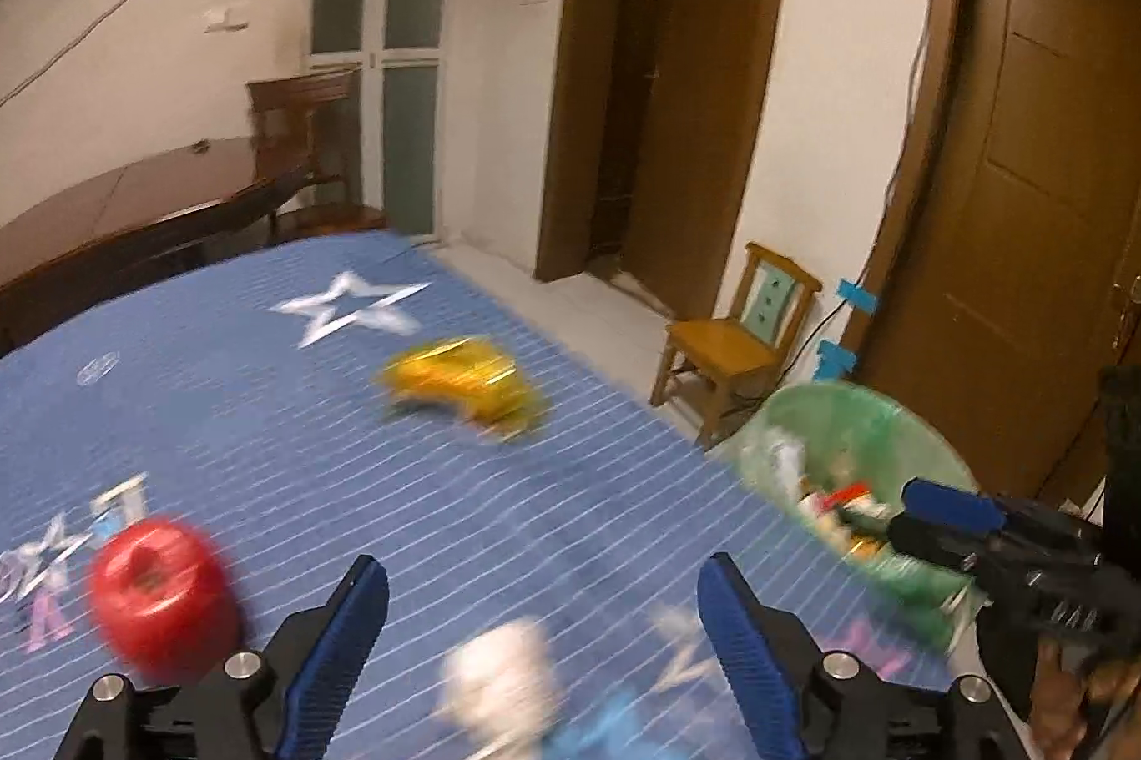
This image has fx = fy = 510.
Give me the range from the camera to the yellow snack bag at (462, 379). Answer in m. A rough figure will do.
0.33 metres
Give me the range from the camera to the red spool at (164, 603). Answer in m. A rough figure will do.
0.16 metres
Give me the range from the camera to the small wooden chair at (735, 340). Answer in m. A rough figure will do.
1.38 metres
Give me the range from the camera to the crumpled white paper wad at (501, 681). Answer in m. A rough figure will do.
0.18 metres
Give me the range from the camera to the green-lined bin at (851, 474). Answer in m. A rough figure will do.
0.48 metres
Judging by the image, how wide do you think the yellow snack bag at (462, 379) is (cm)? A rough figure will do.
6 centimetres
